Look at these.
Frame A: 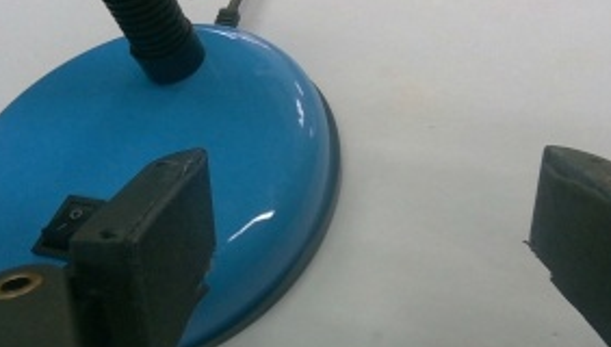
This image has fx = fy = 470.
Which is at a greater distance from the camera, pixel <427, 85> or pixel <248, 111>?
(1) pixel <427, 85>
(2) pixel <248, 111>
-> 1
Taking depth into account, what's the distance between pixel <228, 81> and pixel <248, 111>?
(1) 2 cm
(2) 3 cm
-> 1
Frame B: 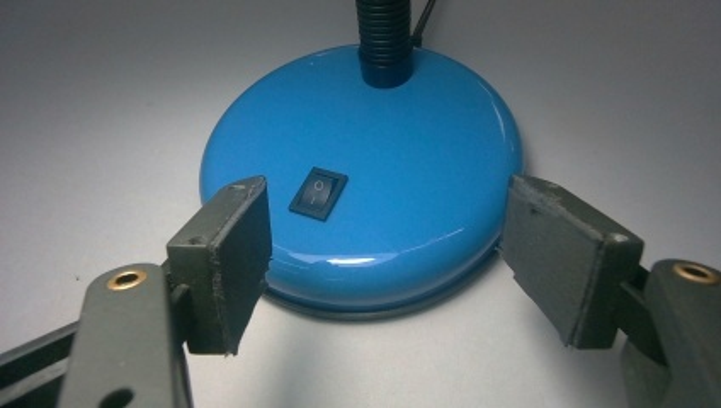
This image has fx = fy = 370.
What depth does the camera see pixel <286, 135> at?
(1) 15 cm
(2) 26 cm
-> 1
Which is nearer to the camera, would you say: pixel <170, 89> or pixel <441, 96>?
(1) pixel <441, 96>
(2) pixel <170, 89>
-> 1
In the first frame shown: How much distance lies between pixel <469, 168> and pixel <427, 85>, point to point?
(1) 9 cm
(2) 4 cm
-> 2
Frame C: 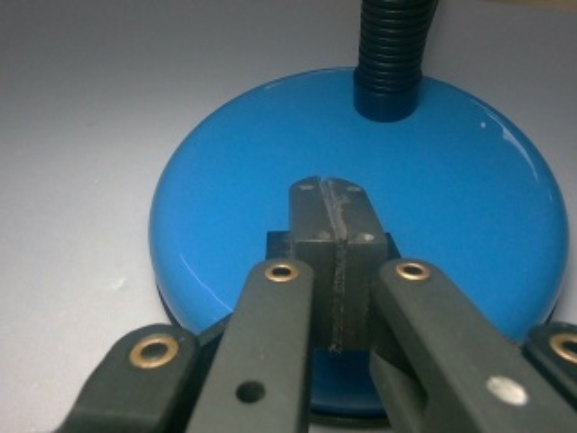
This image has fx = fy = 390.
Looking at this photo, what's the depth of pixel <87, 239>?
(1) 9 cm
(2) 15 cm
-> 2
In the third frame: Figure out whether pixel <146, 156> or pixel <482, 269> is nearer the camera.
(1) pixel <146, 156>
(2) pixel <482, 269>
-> 2
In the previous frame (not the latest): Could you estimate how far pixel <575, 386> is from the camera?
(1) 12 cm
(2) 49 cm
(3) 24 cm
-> 1
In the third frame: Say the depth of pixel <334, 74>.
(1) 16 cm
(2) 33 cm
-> 1
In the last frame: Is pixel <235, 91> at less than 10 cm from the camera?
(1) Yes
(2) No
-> 2
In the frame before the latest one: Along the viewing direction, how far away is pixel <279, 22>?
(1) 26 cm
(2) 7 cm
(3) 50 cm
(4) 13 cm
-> 1
